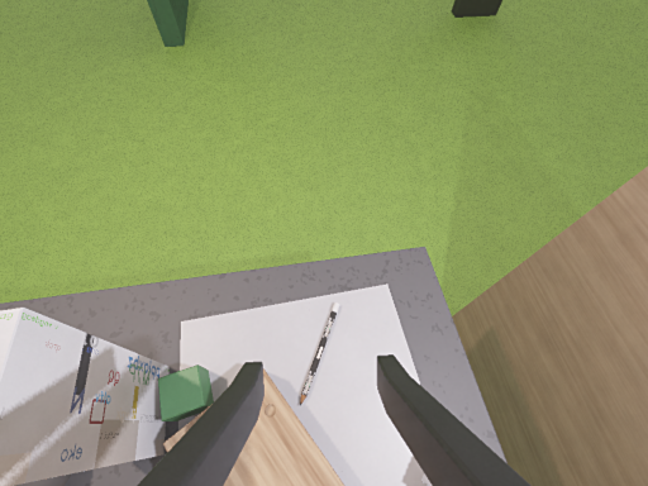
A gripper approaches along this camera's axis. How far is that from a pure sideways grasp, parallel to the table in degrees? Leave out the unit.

60

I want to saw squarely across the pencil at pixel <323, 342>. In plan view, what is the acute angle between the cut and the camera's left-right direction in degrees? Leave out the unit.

17

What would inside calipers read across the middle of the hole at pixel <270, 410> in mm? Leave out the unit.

11

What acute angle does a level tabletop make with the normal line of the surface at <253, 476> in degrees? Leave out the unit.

90

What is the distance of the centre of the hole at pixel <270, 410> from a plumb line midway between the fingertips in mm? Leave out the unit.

45

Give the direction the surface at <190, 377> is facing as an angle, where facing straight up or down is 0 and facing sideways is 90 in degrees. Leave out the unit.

0

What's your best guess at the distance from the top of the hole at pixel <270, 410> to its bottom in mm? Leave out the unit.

5

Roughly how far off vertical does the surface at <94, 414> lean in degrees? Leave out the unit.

0

